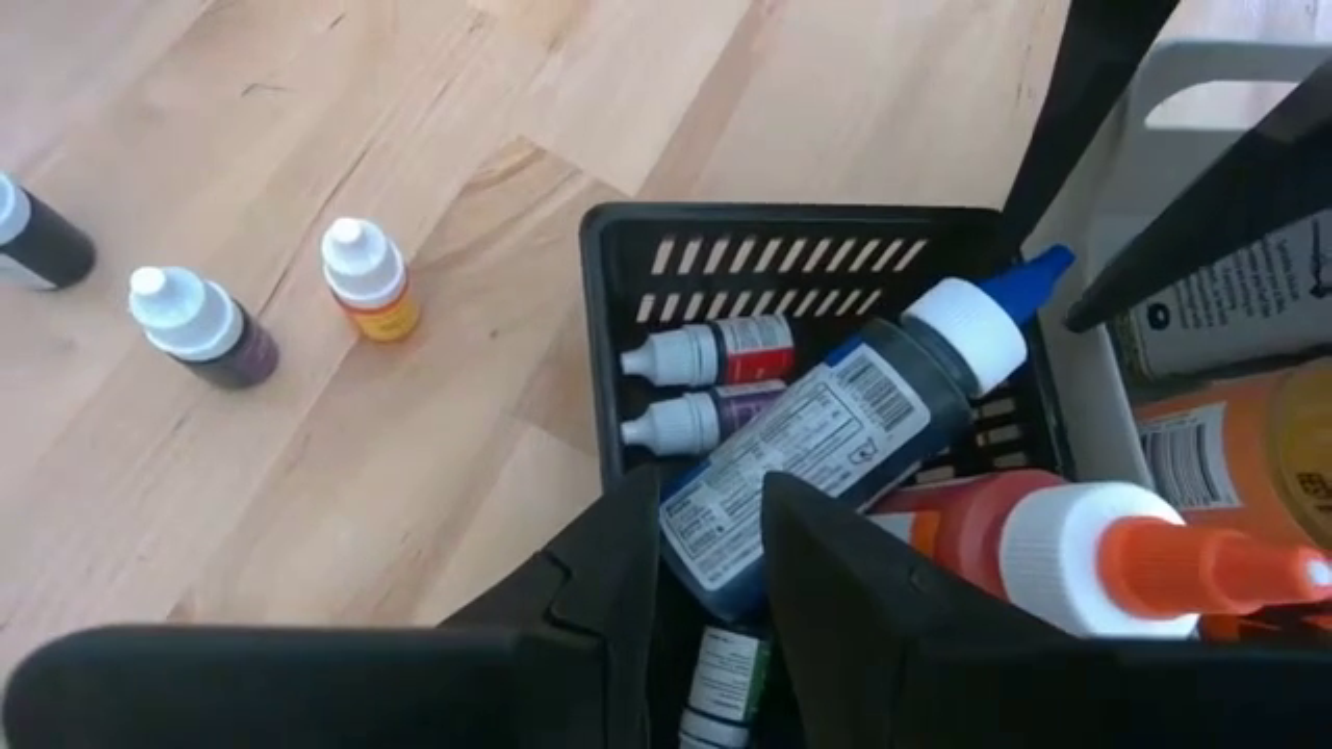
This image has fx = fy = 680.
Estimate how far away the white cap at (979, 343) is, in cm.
15.4
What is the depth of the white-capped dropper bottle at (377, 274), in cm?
15.2
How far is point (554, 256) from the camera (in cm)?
20.3
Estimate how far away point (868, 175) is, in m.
0.23
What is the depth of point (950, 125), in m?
0.25
